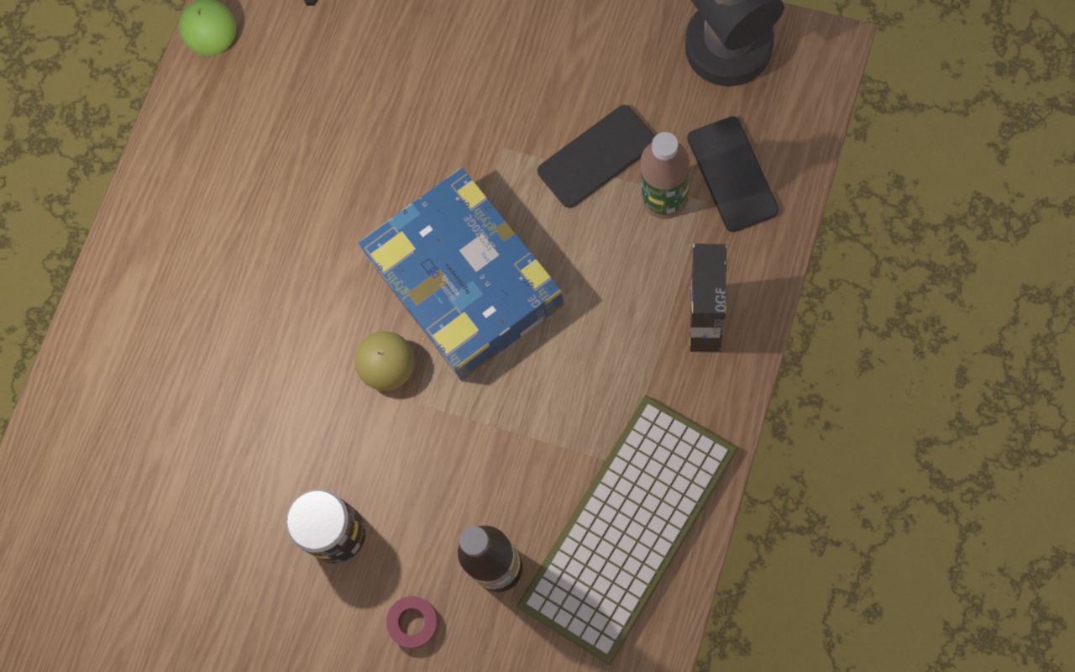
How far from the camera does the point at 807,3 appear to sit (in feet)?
8.888

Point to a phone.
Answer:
[732, 174]

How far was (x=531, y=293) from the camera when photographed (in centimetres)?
174.6

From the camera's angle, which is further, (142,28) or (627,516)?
(142,28)

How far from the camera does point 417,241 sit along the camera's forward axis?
177.8 cm

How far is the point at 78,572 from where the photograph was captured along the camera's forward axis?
1762 millimetres

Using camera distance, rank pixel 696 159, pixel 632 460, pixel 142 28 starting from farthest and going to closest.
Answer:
pixel 142 28, pixel 696 159, pixel 632 460

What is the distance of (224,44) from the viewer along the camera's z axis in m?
1.910

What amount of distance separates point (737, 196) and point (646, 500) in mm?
408

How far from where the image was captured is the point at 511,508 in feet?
5.700

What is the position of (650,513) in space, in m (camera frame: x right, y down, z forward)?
(0.135, 0.212, 1.704)

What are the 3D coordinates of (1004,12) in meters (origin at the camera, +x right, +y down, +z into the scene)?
(0.874, -0.606, 2.669)

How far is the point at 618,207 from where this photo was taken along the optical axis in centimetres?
183.4

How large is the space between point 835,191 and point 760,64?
80.8 centimetres

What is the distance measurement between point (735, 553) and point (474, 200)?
94.1cm

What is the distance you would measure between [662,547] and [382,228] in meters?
0.524

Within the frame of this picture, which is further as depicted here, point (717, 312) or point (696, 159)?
point (696, 159)

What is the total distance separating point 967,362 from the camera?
249.0cm
